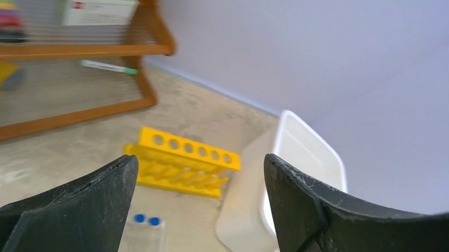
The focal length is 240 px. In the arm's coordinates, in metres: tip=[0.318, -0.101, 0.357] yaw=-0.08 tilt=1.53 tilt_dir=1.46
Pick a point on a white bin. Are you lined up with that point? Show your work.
White bin: pixel (244, 227)
Spot straight below the gripper: (80, 249)
Error right in the picture ≈ 0.243 m
Error up in the picture ≈ 0.047 m
Picture right, in the arm's axes = (cos(yaw), sin(yaw)) = (cos(-0.08), sin(-0.08)) = (0.997, -0.080)
Picture up, in the arm's axes = (-sin(yaw), cos(yaw)) = (0.080, 0.997)
Move = error right × picture right + error up × picture up = 0.243 × (0.997, -0.080) + 0.047 × (0.080, 0.997) = (0.246, 0.027) m
Target = tip + move = (0.318, -0.101) + (0.246, 0.027) = (0.564, -0.074) m
Distance to move = √(0.246² + 0.027²) = 0.247 m
Lined up (within 0.02 m)? 0.247 ≥ 0.02, so no
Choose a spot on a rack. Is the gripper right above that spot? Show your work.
Rack: pixel (64, 43)
Spot straight below the gripper: (80, 249)
Error right in the picture ≈ -0.130 m
Error up in the picture ≈ 0.235 m
Picture right, in the arm's axes = (cos(yaw), sin(yaw)) = (cos(-0.08), sin(-0.08)) = (0.997, -0.080)
Picture up, in the arm's axes = (-sin(yaw), cos(yaw)) = (0.080, 0.997)
Move = error right × picture right + error up × picture up = -0.130 × (0.997, -0.080) + 0.235 × (0.080, 0.997) = (-0.111, 0.245) m
Target = tip + move = (0.318, -0.101) + (-0.111, 0.245) = (0.207, 0.144) m
Distance to move = √((-0.111)² + 0.245²) = 0.269 m
Lined up (within 0.02 m)? 0.269 ≥ 0.02, so no
